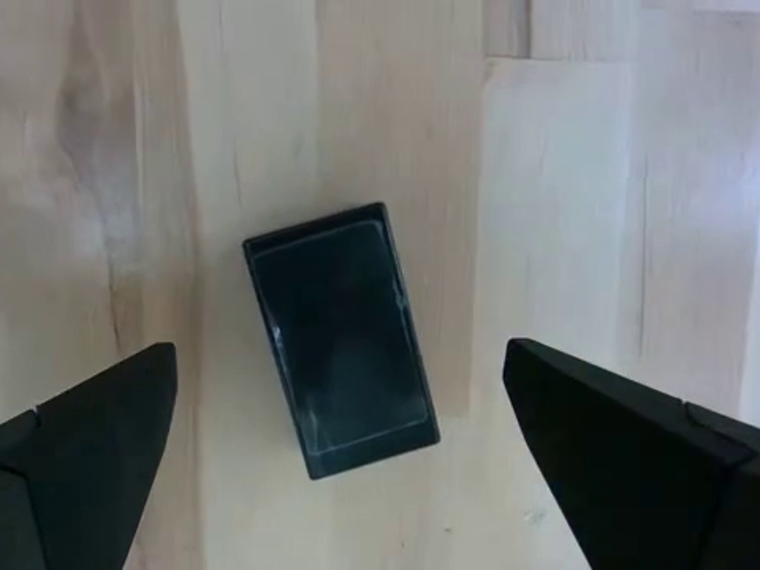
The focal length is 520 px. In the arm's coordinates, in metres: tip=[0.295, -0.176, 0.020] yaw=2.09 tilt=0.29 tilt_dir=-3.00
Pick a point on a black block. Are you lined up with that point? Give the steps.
Black block: pixel (342, 336)
Spot straight below the gripper: (346, 357)
Error right in the image ≈ -0.001 m
Error up in the image ≈ 0.005 m
Image right, in the arm's axes = (cos(yaw), sin(yaw)) = (cos(2.09), sin(2.09)) = (-0.496, 0.868)
Image up, in the arm's axes = (-sin(yaw), cos(yaw)) = (-0.868, -0.496)
Move = error right × image right + error up × image up = -0.001 × (-0.496, 0.868) + 0.005 × (-0.868, -0.496) = (-0.004, -0.003) m
Goal = tip + move = (0.295, -0.176) + (-0.004, -0.003) = (0.291, -0.179) m
Length of the move = √((-0.004)² + (-0.003)²) = 0.005 m
Lined up (within 0.02 m)? 0.005 < 0.02, so yes
